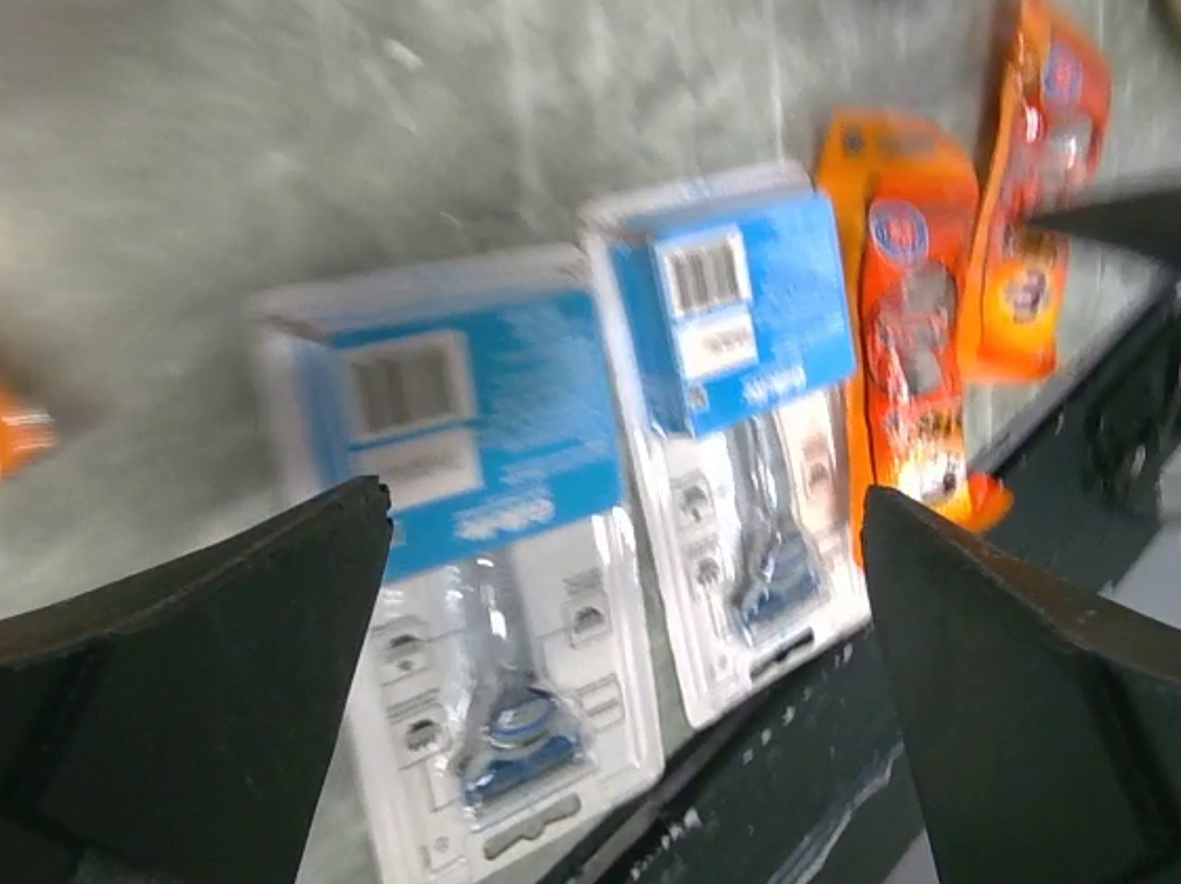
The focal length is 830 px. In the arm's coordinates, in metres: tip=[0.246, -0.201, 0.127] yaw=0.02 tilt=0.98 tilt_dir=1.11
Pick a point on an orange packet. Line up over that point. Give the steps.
Orange packet: pixel (1053, 97)
Where the gripper would land: (445, 450)
Gap right in the image ≈ 0.279 m
Gap up in the image ≈ 0.145 m
Image right, in the arm's axes = (cos(yaw), sin(yaw)) = (cos(0.02), sin(0.02)) = (1.000, 0.020)
Image up, in the arm's axes = (-sin(yaw), cos(yaw)) = (-0.020, 1.000)
Move = gap right × image right + gap up × image up = 0.279 × (1.000, 0.020) + 0.145 × (-0.020, 1.000) = (0.276, 0.151) m
Goal = tip + move = (0.246, -0.201) + (0.276, 0.151) = (0.522, -0.050) m
Length of the move = √(0.276² + 0.151²) = 0.315 m
Lined up before moving (within 0.02 m)? 0.315 ≥ 0.02, so no
